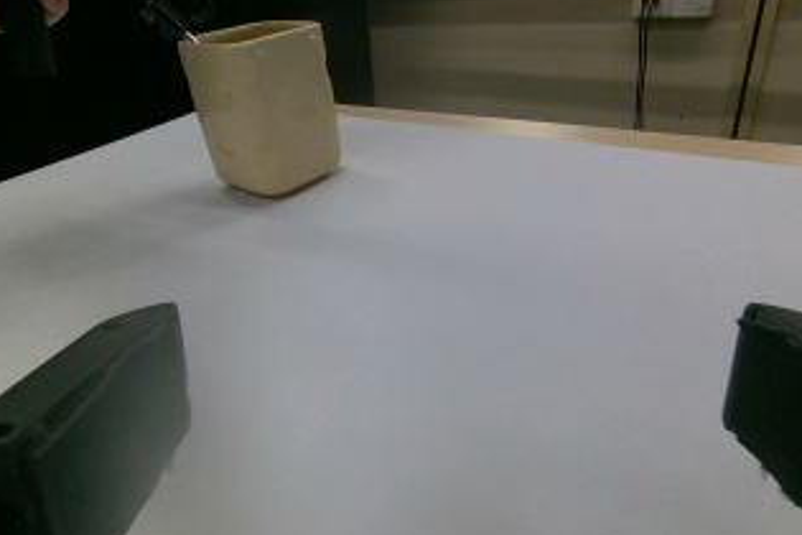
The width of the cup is 3.8 inches.
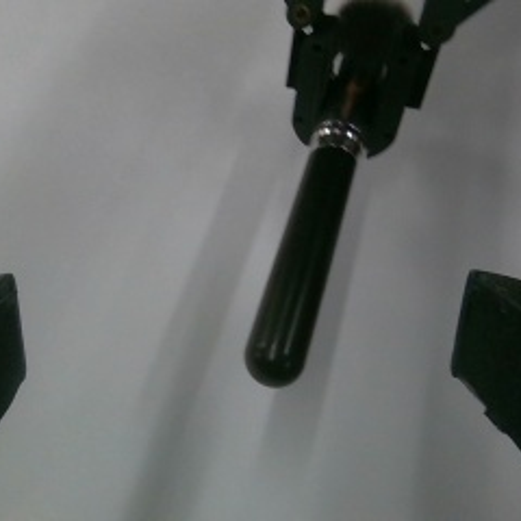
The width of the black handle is 0.6 inches.
